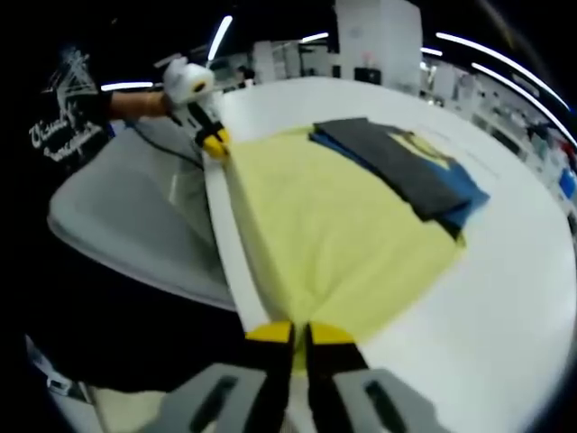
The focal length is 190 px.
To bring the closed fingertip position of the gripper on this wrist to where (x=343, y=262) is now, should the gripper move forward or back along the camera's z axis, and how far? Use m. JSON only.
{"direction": "forward", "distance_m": 0.021}

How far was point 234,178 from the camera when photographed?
250 mm

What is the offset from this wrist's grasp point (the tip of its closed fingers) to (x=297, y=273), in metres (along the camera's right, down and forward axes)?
(-0.011, -0.022, 0.018)

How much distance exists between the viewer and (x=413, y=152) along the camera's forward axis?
0.274 metres

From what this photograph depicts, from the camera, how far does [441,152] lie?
0.945 ft

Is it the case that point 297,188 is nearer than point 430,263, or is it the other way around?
point 430,263

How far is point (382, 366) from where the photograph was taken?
0.329 feet

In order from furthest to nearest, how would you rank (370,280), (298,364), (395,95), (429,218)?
(395,95) > (429,218) > (370,280) > (298,364)

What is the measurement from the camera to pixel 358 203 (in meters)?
0.198

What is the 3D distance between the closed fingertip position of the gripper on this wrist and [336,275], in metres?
0.032

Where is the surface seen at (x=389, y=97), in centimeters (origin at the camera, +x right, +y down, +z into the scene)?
(44.6, -63.7, 65.6)

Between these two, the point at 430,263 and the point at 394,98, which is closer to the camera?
the point at 430,263

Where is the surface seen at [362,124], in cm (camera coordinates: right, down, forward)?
(14.5, -23.5, 34.8)

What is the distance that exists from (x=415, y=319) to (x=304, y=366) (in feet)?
0.305

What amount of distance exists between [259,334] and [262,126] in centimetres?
44.9

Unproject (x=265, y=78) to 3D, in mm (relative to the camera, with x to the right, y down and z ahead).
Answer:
(-803, -3990, 3727)

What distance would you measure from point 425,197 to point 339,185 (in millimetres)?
112

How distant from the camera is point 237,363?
0.061 metres

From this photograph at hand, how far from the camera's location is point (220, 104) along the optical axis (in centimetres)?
80.6

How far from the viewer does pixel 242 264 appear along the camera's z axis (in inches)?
6.69

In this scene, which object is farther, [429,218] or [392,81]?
[392,81]

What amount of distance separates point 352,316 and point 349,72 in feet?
9.736

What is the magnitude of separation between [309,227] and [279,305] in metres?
0.078

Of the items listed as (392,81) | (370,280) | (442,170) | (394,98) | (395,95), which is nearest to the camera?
(370,280)

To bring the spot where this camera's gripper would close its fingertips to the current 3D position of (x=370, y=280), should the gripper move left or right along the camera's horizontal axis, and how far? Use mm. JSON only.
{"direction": "right", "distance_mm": 46}

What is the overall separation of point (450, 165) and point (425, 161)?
0.207 ft

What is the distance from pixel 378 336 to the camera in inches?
4.48
